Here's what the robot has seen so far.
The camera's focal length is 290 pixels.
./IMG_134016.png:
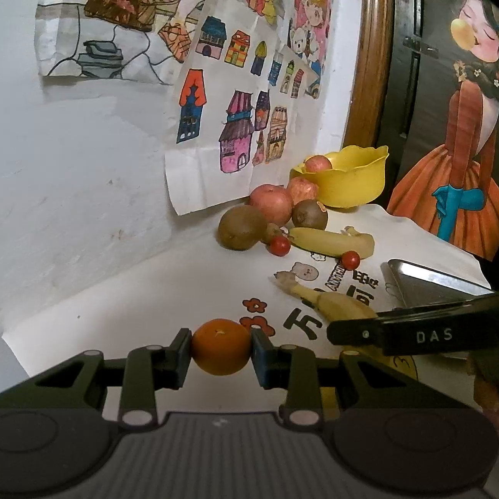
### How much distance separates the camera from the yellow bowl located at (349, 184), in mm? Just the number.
491

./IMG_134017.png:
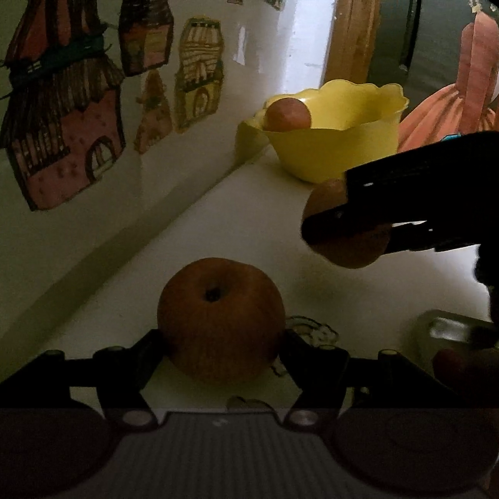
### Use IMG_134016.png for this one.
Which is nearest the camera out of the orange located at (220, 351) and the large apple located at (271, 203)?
orange

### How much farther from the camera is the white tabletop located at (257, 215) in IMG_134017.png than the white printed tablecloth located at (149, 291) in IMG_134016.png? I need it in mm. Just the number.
37

